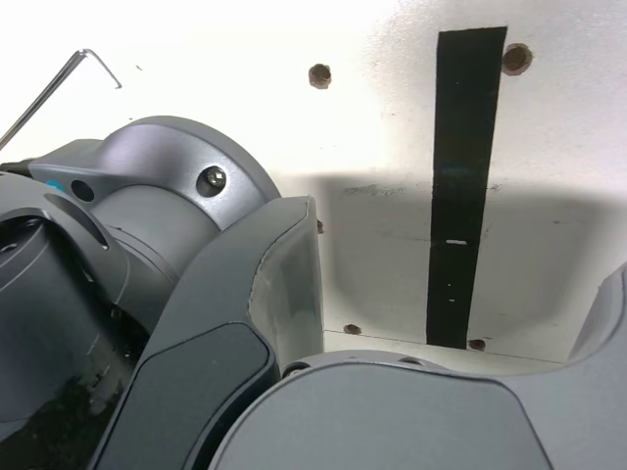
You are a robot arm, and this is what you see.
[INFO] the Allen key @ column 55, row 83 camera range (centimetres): 17.2
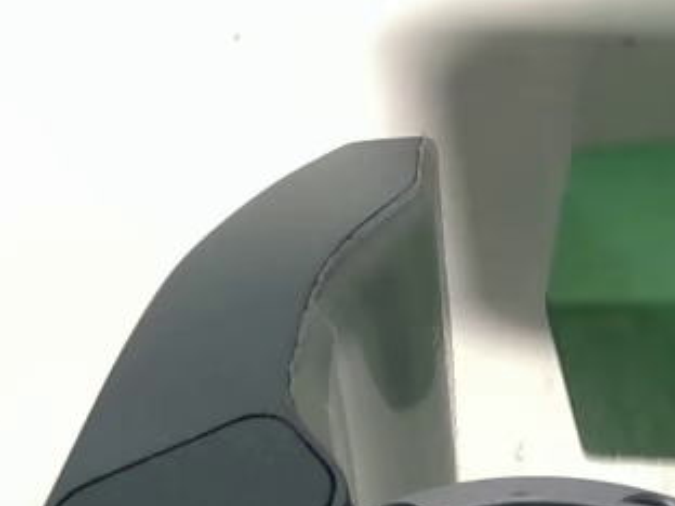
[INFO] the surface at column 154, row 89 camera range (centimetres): 17.6
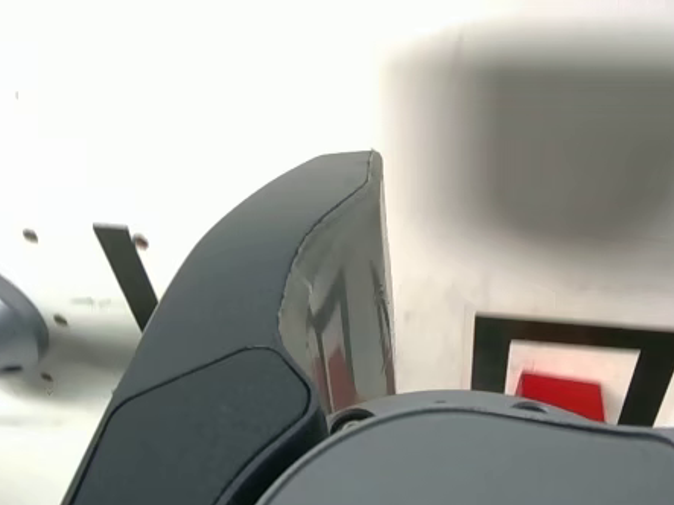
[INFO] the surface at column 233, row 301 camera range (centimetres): 8.3
